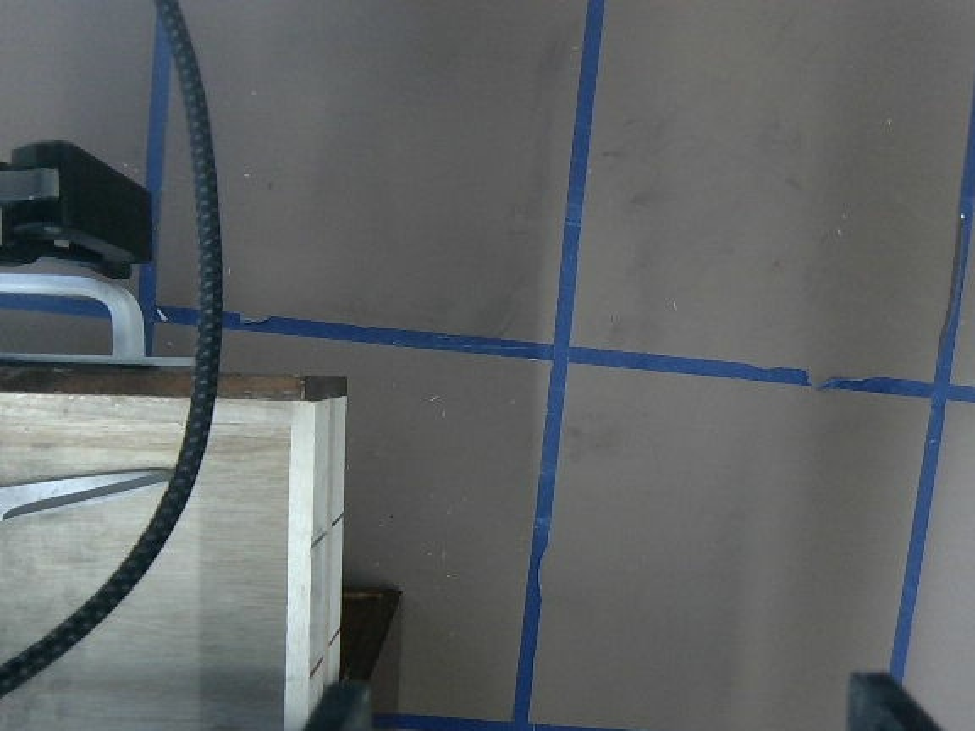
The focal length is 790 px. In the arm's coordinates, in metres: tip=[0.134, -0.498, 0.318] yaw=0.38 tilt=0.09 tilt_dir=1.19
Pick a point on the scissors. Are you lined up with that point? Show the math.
Scissors: pixel (24, 498)
Where the gripper would land: (537, 483)
Gap right in the image: about -0.232 m
Gap up in the image: about 0.015 m
Image right, in the arm's axes = (cos(yaw), sin(yaw)) = (cos(0.38), sin(0.38)) = (0.929, 0.371)
Image up, in the arm's axes = (-sin(yaw), cos(yaw)) = (-0.371, 0.929)
Move = gap right * image right + gap up * image up = -0.232 * (0.929, 0.371) + 0.015 * (-0.371, 0.929) = (-0.221, -0.072) m
Target = tip + move = (0.134, -0.498) + (-0.221, -0.072) = (-0.087, -0.570) m
Length of the move = sqrt((-0.221)^2 + (-0.072)^2) = 0.232 m
Lined up (within 0.02 m)? 0.232 >= 0.02, so no
